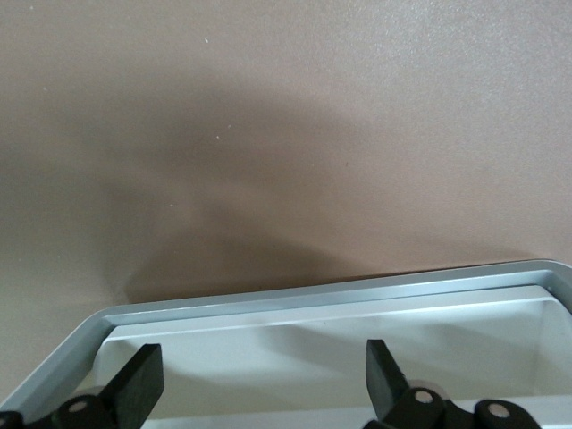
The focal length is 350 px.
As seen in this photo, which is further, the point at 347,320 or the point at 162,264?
the point at 162,264

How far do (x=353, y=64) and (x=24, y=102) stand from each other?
175 mm

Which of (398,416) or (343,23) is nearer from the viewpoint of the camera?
(398,416)

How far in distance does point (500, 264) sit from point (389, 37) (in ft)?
0.443

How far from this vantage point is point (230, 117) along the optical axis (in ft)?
0.582

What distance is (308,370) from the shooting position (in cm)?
20.1

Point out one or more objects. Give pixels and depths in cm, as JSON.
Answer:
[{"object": "drawer", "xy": [313, 299], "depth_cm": 19.8}]

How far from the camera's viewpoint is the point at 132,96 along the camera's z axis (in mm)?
179

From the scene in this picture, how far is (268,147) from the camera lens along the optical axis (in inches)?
7.14

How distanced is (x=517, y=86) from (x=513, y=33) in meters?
0.023

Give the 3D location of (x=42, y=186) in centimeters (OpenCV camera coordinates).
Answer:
(-14.7, -1.9, 20.5)

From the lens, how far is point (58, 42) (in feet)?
0.563

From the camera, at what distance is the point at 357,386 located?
0.202 meters

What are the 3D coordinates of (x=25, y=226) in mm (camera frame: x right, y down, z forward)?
(-168, 5, 218)

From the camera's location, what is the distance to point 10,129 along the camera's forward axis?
0.193m

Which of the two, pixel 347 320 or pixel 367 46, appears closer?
pixel 367 46

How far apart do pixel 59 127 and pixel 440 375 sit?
0.253m

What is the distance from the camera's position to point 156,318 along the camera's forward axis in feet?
0.706
